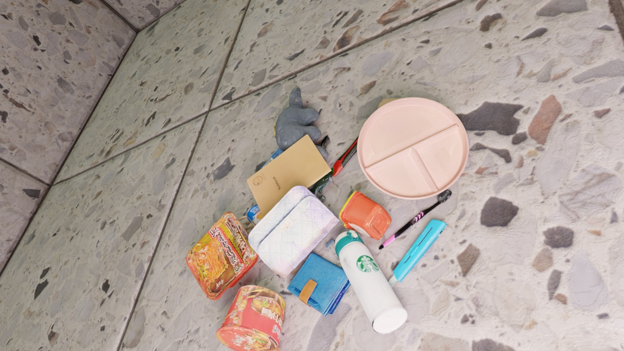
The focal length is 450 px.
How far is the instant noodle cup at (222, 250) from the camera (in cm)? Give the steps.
Opposite edges: (248, 232), (197, 282)
Physical size across the line of sight ≈ 18.2 cm
Apparent size = √((248 − 197)² + (282 − 232)²) = 71 px
Depth = focal length × physical size / apparent size = 450 × 18.2 / 71 = 115.4 cm
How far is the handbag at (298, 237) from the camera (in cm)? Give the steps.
Opposite edges: (320, 201), (262, 261)
Physical size across the line of sight ≈ 19.3 cm
Apparent size = √((320 − 262)² + (261 − 201)²) = 83 px
Depth = focal length × physical size / apparent size = 450 × 19.3 / 83 = 104.6 cm
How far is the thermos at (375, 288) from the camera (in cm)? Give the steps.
Opposite edges: (338, 235), (395, 330)
Physical size across the line of sight ≈ 21.6 cm
Apparent size = √((395 − 338)² + (330 − 235)²) = 111 px
Depth = focal length × physical size / apparent size = 450 × 21.6 / 111 = 87.6 cm
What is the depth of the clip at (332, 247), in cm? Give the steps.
Opposite edges: (333, 238), (337, 259)
Physical size across the line of sight ≈ 4.8 cm
Apparent size = √((337 − 333)² + (259 − 238)²) = 21 px
Depth = focal length × physical size / apparent size = 450 × 4.8 / 21 = 102.9 cm
